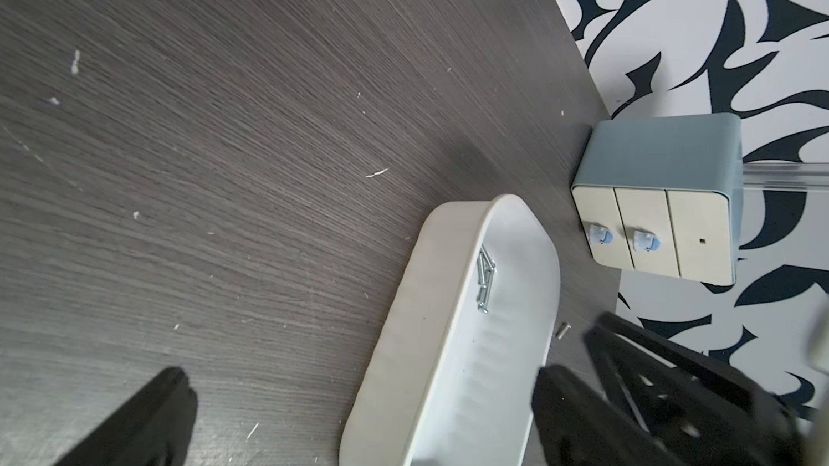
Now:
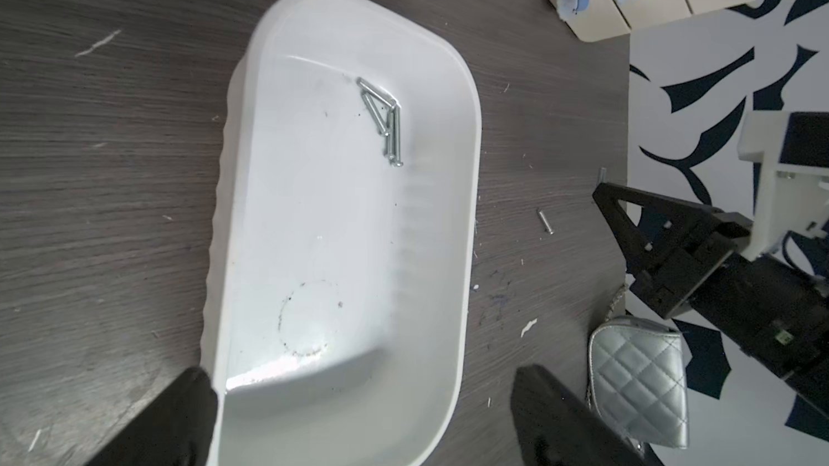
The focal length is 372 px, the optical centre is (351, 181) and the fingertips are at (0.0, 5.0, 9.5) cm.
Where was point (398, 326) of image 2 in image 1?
[454, 445]
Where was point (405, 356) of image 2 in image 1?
out of view
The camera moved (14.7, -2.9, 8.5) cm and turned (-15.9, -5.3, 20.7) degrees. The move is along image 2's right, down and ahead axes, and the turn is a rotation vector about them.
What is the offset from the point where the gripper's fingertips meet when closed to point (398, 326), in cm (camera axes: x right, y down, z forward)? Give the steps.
Same point in image 1: (454, 445)
Lens distortion: small
With the camera's turn undone = (454, 445) rotated by (15.9, 5.3, -20.7) degrees = (539, 269)
Disparity in x = 539 - 398 = 141 px
Pixels from centre = 539 - 351 = 188 px
Depth = (focal length · move right - pixels from centre · move ahead) / disparity = (372 · 14.7 - 188 · 8.5) / 141 = (5468.4 - 1598) / 141 = 3870.4 / 141 = 27.4 cm
Right of the camera ≈ 3.5 cm
Down from the camera ≈ 9.9 cm
From the fingertips = (right, down, depth) - fingertips = (3.5, 9.9, 27.4) - (0.0, 5.0, 9.5) = (3.5, 4.9, 17.9) cm
Is that point where the fingertips would close? no
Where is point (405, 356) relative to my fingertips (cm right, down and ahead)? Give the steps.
Same point in image 1: out of view, so can't triangulate
Depth by eye ≈ 27.7 cm
Right of the camera ≈ 4.0 cm
Down from the camera ≈ 12.2 cm
From the fingertips = (right, down, depth) - fingertips = (4.0, 12.2, 27.7) - (0.0, 5.0, 9.5) = (4.0, 7.2, 18.2) cm
Is that point where the fingertips would close? no
